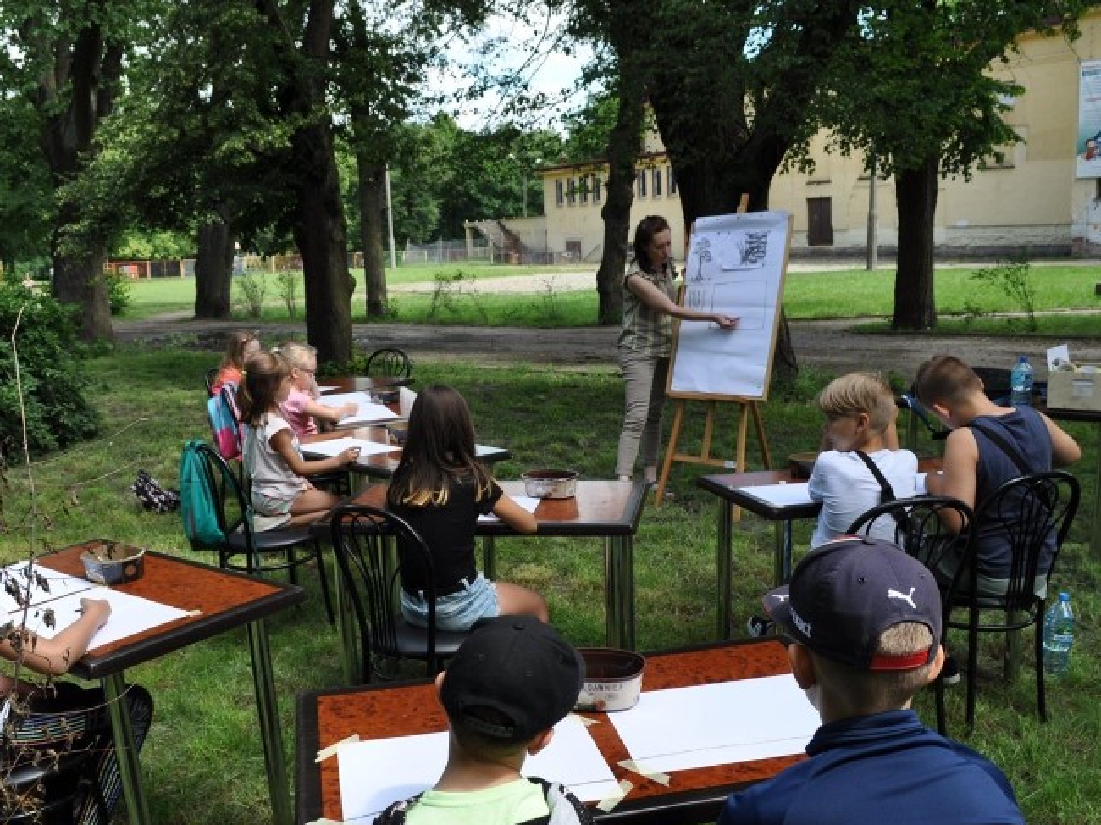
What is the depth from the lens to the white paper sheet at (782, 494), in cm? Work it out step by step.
Opposite edges: (744, 492), (808, 485)
Physical size across the view ≈ 24.4 cm
Size in the image = sqrt((808 - 744)^2 + (492 - 485)^2) = 64 px
Focal length ≈ 1120 px
Depth = focal length * physical size / size in the image = 1120 * 24.4 / 64 = 427.0 cm
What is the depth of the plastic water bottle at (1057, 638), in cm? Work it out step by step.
Opposite edges: (1063, 591), (1054, 675)
Physical size across the view ≈ 34.3 cm
Size in the image = sqrt((1063 - 1054)^2 + (675 - 591)^2) = 84 px
Depth = focal length * physical size / size in the image = 1120 * 34.3 / 84 = 457.3 cm
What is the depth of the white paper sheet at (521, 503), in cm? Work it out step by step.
Opposite edges: (479, 515), (540, 501)
Physical size across the view ≈ 23.0 cm
Size in the image = sqrt((540 - 479)^2 + (515 - 501)^2) = 63 px
Depth = focal length * physical size / size in the image = 1120 * 23.0 / 63 = 408.9 cm
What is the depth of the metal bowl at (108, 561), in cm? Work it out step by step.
Opposite edges: (80, 560), (143, 560)
Physical size across the view ≈ 19.0 cm
Size in the image = 143 - 80 = 63 px
Depth = focal length * physical size / size in the image = 1120 * 19.0 / 63 = 337.8 cm
